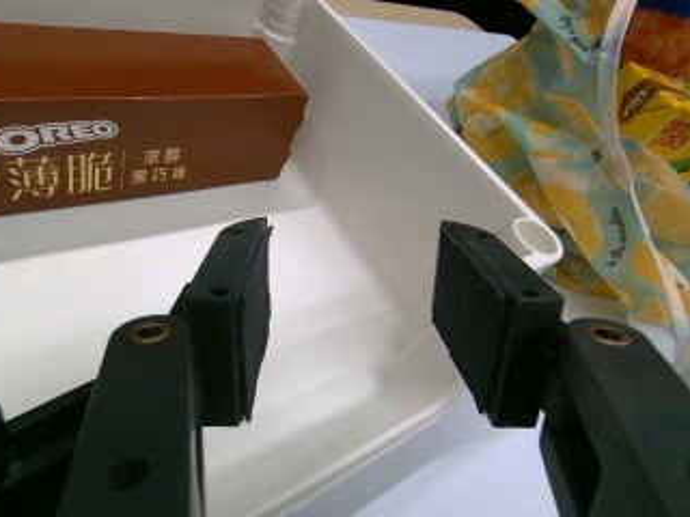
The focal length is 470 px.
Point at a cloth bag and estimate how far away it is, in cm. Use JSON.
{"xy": [673, 281], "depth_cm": 22.2}
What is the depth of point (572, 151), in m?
0.235
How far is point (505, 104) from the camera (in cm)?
26.6
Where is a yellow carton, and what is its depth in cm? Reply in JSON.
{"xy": [678, 119], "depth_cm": 23.3}
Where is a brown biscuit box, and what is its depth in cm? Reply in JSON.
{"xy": [29, 117], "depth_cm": 15.8}
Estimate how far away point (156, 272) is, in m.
0.193
